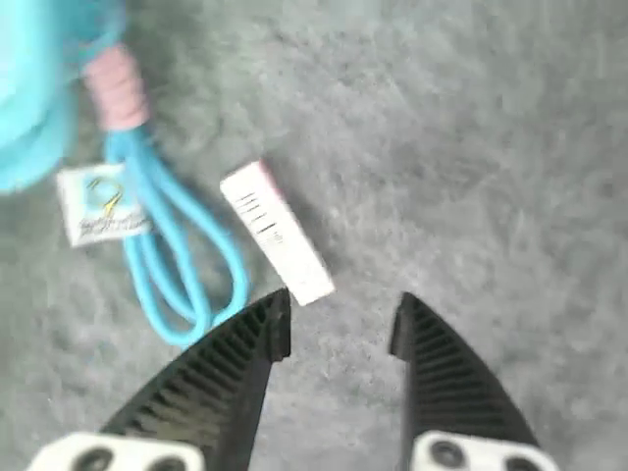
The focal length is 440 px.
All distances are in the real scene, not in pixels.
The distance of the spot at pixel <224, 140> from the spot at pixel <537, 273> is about 6 inches.
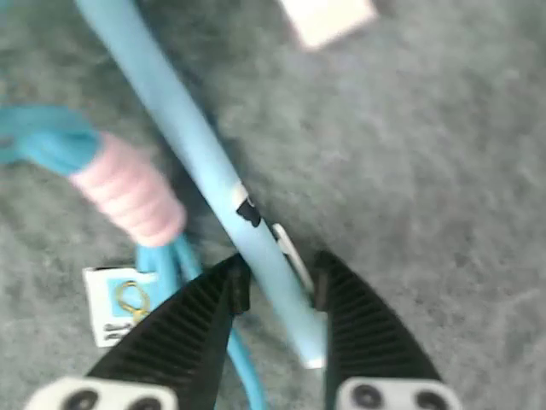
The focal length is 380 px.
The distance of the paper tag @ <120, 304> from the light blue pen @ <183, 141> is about 2 inches.
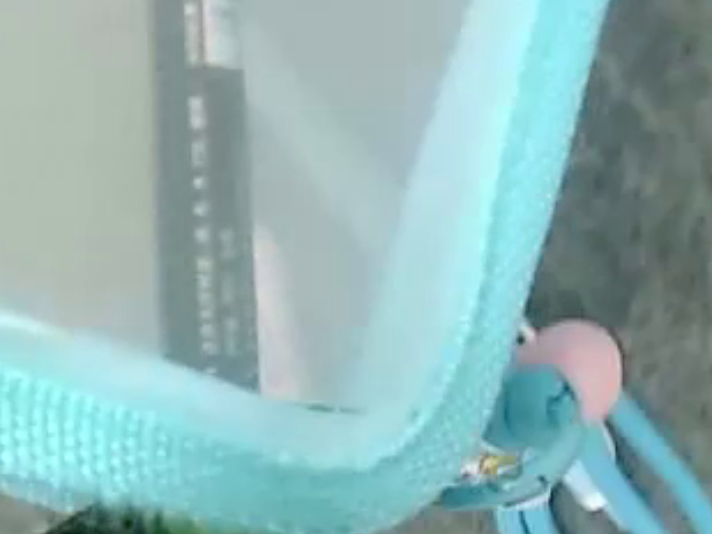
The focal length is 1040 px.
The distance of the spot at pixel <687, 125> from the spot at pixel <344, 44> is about 3 inches.
